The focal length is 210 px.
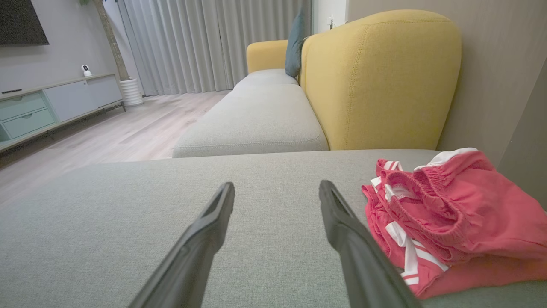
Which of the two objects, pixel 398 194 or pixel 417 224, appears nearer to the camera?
pixel 417 224

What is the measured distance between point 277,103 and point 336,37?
39.4 centimetres

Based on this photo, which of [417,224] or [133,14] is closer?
[417,224]

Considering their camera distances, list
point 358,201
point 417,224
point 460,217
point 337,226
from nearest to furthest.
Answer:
point 337,226 < point 460,217 < point 417,224 < point 358,201

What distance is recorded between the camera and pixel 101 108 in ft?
8.101

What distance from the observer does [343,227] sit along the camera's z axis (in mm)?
80

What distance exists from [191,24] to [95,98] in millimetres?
1859

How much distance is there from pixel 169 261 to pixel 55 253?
38.9 centimetres

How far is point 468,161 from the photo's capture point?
0.264 meters

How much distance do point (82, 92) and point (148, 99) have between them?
1.341 meters

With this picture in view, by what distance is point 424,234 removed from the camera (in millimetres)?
233

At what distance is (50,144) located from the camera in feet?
6.278

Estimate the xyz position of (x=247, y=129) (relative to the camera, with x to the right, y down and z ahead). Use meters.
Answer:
(-0.096, -0.149, 0.760)

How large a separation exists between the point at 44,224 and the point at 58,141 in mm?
2385

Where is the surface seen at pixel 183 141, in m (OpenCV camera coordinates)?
(-0.325, -0.107, 0.753)

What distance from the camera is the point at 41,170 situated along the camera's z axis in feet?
4.739

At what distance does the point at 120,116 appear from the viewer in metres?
2.660

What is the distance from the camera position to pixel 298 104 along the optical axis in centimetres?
103.7

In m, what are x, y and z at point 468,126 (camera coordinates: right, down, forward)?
(0.505, -0.115, 0.529)

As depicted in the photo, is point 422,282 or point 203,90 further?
point 203,90

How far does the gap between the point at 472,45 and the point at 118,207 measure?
879mm

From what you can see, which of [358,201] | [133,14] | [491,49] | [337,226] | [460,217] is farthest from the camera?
[133,14]

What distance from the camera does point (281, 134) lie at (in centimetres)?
72.7
